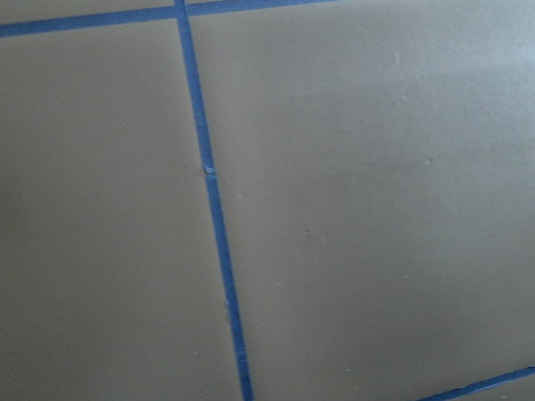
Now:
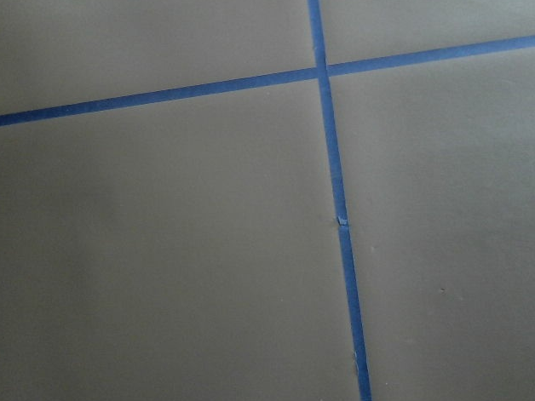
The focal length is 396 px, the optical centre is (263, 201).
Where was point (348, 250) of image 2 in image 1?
[216, 199]
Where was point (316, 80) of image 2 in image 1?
[174, 20]
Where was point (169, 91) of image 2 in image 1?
[2, 26]
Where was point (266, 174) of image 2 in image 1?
[124, 122]
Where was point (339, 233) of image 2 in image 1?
[206, 182]
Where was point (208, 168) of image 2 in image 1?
[56, 116]
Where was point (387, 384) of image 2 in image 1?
[259, 327]
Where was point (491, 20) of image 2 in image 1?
out of view
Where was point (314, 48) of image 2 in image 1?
out of view
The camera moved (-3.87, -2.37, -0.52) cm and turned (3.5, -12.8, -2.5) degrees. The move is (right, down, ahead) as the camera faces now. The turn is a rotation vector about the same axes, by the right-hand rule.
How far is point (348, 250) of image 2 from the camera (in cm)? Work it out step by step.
Match in image 1: (216, 199)
Lens distortion: small
With the camera's turn undone = (216, 199) rotated by (-3.5, 12.8, 2.5) degrees = (304, 223)
Shift in x = 304 - 348 = -44 px
Pixels from centre = 304 - 263 = 41 px
Depth = (focal length * move right - pixels from centre * move ahead) / shift = (396 * (-3.87) - 41 * (-0.52)) / (-44) = (-1532.52 - (-21.32)) / (-44) = -1511.2 / (-44) = 34.3 cm
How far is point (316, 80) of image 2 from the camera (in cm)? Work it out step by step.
Match in image 1: (174, 20)
Lens distortion: small
With the camera's turn undone = (174, 20) rotated by (-3.5, 12.8, 2.5) degrees = (272, 50)
Shift in x = 272 - 316 = -44 px
Pixels from centre = 272 - 263 = 9 px
Depth = (focal length * move right - pixels from centre * move ahead) / shift = (396 * (-3.87) - 9 * (-0.52)) / (-44) = (-1532.52 - (-4.68)) / (-44) = -1527.84 / (-44) = 34.7 cm
